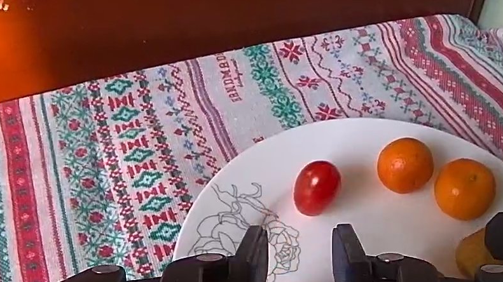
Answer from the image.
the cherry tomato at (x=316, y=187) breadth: 2.1 cm.
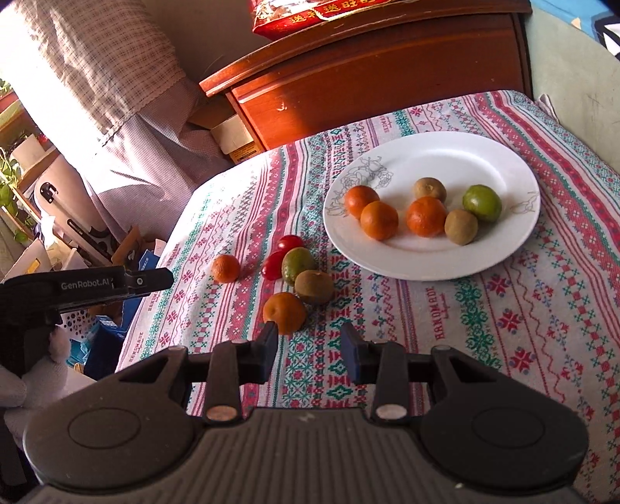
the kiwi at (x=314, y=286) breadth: 3.0 cm.
